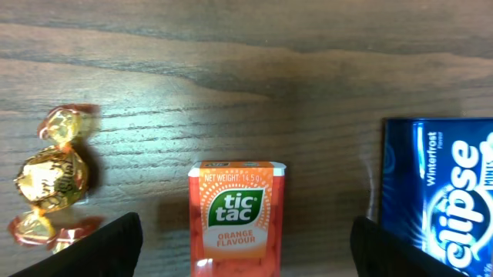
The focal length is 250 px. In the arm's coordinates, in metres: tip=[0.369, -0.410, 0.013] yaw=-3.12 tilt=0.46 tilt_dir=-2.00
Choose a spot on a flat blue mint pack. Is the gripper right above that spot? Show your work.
Flat blue mint pack: at (443, 185)
Going straight down, the gripper lands at: (240, 227)
Error right in the image ~ 0.082 m
Error up in the image ~ 0.017 m
Image right, in the arm's axes = (cos(yaw), sin(yaw)) = (cos(-3.12), sin(-3.12)) = (-1.000, -0.022)
Image up, in the arm's axes = (-sin(yaw), cos(yaw)) = (0.022, -1.000)
Move = error right * image right + error up * image up = 0.082 * (-1.000, -0.022) + 0.017 * (0.022, -1.000) = (-0.082, -0.019) m
Target = tip + move = (0.369, -0.410) + (-0.082, -0.019) = (0.287, -0.429) m
Length of the move = sqrt((-0.082)**2 + (-0.019)**2) = 0.084 m
Lined up (within 0.02 m)? 0.084 >= 0.02, so no
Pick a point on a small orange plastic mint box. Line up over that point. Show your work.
Small orange plastic mint box: at (236, 191)
Going straight down, the gripper lands at: (240, 227)
Error right in the image ~ -0.001 m
Error up in the image ~ 0.015 m
Image right, in the arm's axes = (cos(yaw), sin(yaw)) = (cos(-3.12), sin(-3.12)) = (-1.000, -0.022)
Image up, in the arm's axes = (-sin(yaw), cos(yaw)) = (0.022, -1.000)
Move = error right * image right + error up * image up = -0.001 * (-1.000, -0.022) + 0.015 * (0.022, -1.000) = (0.001, -0.015) m
Target = tip + move = (0.369, -0.410) + (0.001, -0.015) = (0.370, -0.425) m
Length of the move = sqrt(0.001**2 + (-0.015)**2) = 0.015 m
Lined up before moving (within 0.02 m)? 0.015 < 0.02, so yes
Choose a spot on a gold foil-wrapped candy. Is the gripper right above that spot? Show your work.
Gold foil-wrapped candy: at (49, 181)
Going straight down, the gripper lands at: (240, 227)
Error right in the image ~ -0.074 m
Error up in the image ~ 0.020 m
Image right, in the arm's axes = (cos(yaw), sin(yaw)) = (cos(-3.12), sin(-3.12)) = (-1.000, -0.022)
Image up, in the arm's axes = (-sin(yaw), cos(yaw)) = (0.022, -1.000)
Move = error right * image right + error up * image up = -0.074 * (-1.000, -0.022) + 0.020 * (0.022, -1.000) = (0.074, -0.018) m
Target = tip + move = (0.369, -0.410) + (0.074, -0.018) = (0.443, -0.428) m
Length of the move = sqrt(0.074**2 + (-0.018)**2) = 0.076 m
Lined up (within 0.02 m)? 0.076 >= 0.02, so no
